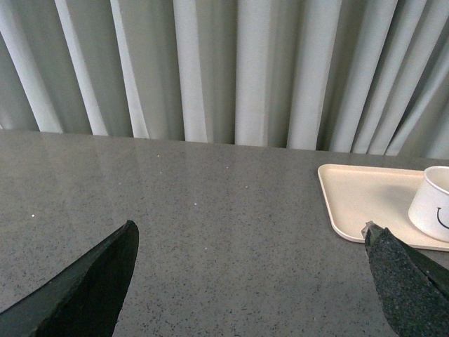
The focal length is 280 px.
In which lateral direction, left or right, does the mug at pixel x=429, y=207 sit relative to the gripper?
right
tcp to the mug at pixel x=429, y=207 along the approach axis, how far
about 9.8 in
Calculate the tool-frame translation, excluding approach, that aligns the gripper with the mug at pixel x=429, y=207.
right: 11.5 in and down: 7.0 in
